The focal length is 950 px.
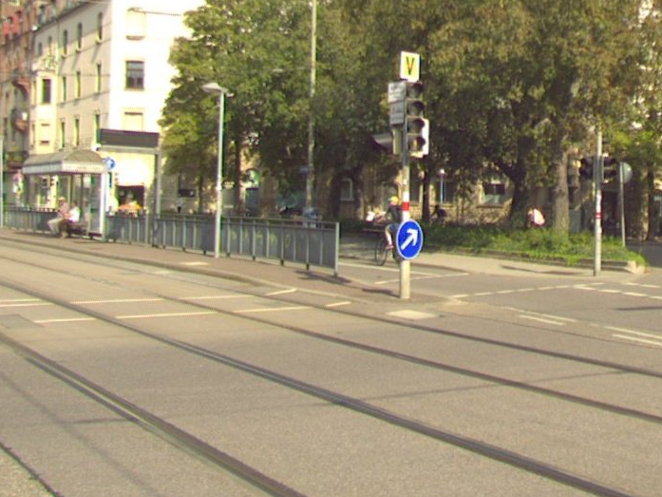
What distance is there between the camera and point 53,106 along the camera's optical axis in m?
77.7

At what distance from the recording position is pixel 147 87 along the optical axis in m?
65.7

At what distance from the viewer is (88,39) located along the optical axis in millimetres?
70006

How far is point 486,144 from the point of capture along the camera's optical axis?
33159mm

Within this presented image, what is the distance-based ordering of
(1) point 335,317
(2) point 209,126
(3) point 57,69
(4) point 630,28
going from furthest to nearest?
1. (3) point 57,69
2. (2) point 209,126
3. (4) point 630,28
4. (1) point 335,317

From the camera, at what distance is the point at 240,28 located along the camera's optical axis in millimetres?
47173

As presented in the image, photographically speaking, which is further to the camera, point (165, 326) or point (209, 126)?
point (209, 126)

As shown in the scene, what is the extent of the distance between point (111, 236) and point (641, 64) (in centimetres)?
1688

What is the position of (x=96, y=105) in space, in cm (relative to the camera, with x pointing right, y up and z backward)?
(-1599, 970, -6833)

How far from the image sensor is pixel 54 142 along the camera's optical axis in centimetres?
7769

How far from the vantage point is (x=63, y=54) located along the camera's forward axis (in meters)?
76.4

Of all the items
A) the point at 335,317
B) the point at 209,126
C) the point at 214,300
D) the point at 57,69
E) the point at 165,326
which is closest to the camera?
the point at 165,326

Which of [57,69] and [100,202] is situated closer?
[100,202]

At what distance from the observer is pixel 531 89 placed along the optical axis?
83.8 ft

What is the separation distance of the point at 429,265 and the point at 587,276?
5.13 meters

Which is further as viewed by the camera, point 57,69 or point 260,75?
point 57,69

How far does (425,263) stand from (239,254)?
6.10 meters

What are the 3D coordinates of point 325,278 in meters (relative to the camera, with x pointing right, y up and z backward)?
(-0.07, -0.55, -18.05)

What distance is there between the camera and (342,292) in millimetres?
15360

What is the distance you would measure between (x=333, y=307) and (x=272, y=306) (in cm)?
88

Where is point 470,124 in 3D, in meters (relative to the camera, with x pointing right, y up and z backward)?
(4.56, 3.94, -30.49)

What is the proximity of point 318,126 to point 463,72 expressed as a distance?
1720cm

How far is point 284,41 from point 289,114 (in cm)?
318
